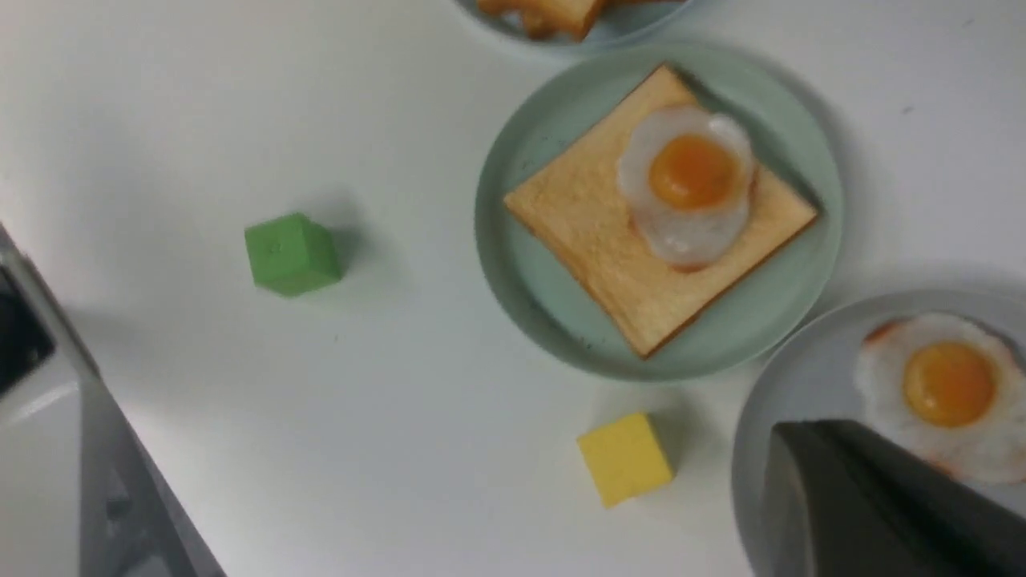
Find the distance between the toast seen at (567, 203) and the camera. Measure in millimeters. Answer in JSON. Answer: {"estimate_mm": 386}
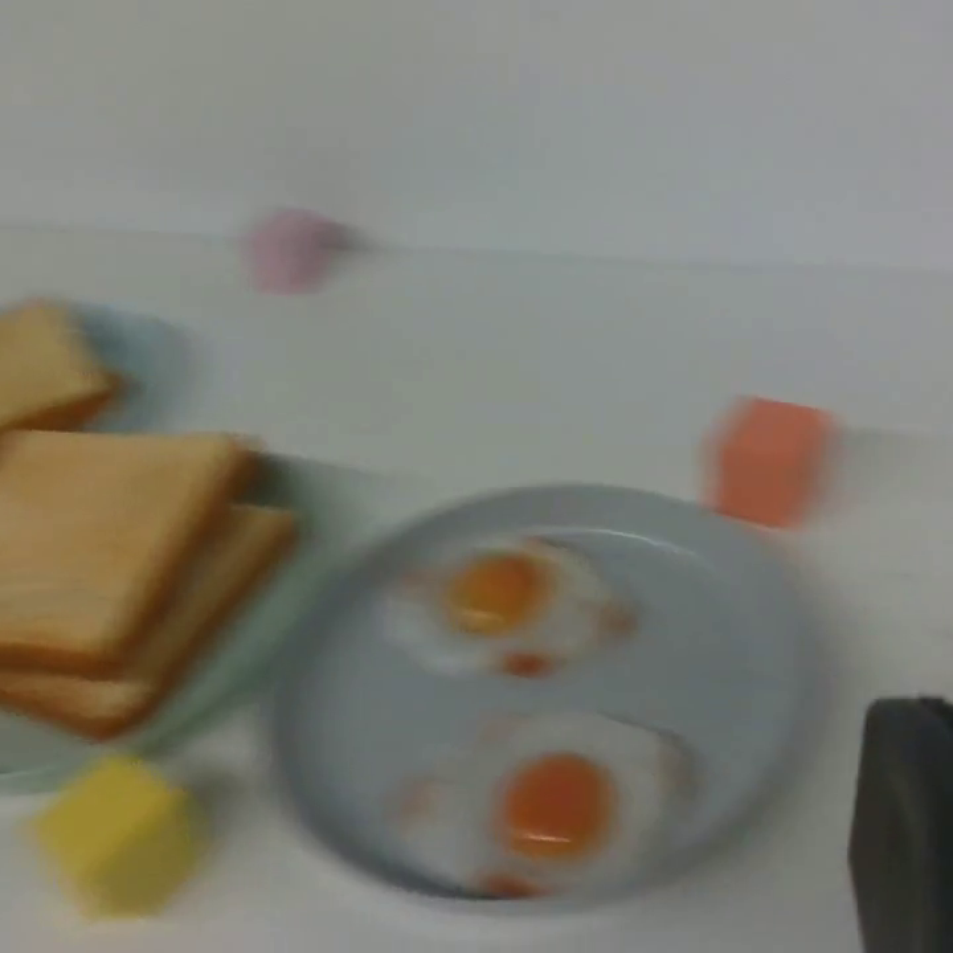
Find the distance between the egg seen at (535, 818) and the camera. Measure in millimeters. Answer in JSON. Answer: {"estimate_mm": 370}
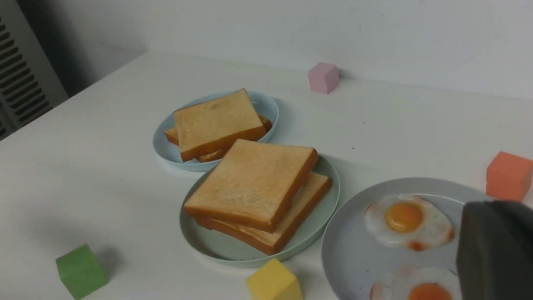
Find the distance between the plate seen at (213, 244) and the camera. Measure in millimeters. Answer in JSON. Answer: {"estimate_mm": 505}
